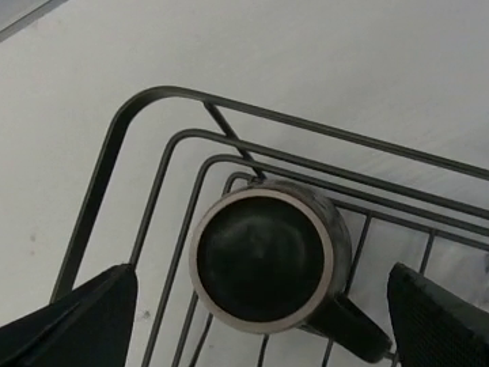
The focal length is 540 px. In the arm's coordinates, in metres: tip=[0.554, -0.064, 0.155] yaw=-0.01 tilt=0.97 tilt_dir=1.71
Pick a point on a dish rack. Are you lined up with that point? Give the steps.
Dish rack: at (371, 199)
Where the gripper would land if it went straight down: (279, 261)
Offset right in the picture ≈ 0.029 m
Offset up in the picture ≈ 0.027 m
Picture right, in the arm's axes = (cos(yaw), sin(yaw)) = (cos(-0.01), sin(-0.01)) = (1.000, -0.010)
Picture up, in the arm's axes = (-sin(yaw), cos(yaw)) = (0.010, 1.000)
Move = offset right × picture right + offset up × picture up = 0.029 × (1.000, -0.010) + 0.027 × (0.010, 1.000) = (0.029, 0.027) m
Target = tip + move = (0.554, -0.064) + (0.029, 0.027) = (0.583, -0.037) m
Length of the move = √(0.029² + 0.027²) = 0.040 m
Lined up (within 0.02 m)? 0.040 ≥ 0.02, so no
